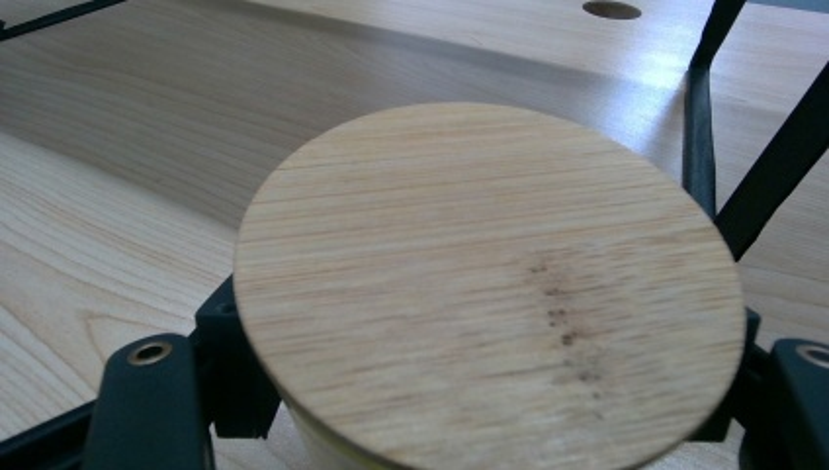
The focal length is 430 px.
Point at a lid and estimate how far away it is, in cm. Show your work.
Location: (489, 284)
Edge pixels: (235, 286), (740, 286)
Apparent size = 740 - 235 = 505 px
Real size ~ 6.1 cm
Distance from the camera = focal length * real size / apparent size = 430 * 6.1 / 505 = 5.2 cm
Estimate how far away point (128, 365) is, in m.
0.06
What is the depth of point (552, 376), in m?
0.04
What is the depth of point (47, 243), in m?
0.17
